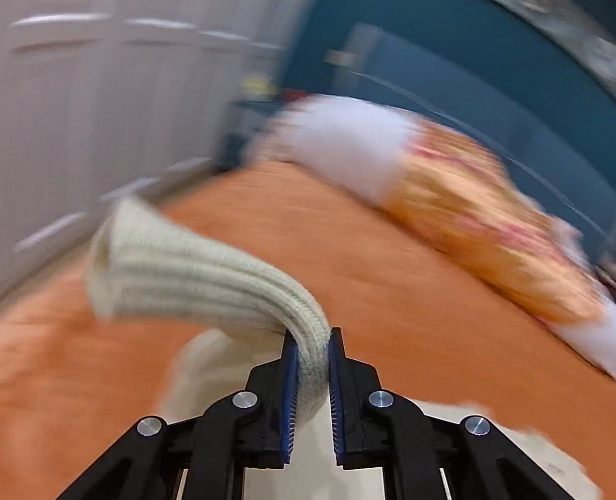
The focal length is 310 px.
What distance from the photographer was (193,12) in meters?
0.845

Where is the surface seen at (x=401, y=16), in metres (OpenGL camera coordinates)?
(0.490, 1.267, -1.289)

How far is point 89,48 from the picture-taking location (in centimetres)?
57.3

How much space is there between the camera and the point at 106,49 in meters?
0.631

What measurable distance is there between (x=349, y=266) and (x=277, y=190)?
0.785 feet

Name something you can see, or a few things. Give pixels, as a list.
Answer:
- orange blanket [37, 377]
- cream sleeve [194, 271]

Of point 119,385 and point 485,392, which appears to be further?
point 485,392

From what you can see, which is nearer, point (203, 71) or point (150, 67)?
point (150, 67)

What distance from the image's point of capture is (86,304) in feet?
0.848

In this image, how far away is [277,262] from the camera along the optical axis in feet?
1.479

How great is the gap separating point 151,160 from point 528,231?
4.450ft

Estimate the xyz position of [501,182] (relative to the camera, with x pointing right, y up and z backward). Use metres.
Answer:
(0.554, 0.201, -0.764)

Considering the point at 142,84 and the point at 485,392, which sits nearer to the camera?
the point at 485,392

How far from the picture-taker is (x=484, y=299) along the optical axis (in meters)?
0.625

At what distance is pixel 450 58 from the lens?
1294 mm

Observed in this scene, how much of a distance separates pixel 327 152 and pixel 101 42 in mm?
753

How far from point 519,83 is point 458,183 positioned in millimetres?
1165

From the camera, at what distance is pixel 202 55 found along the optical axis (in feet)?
3.477
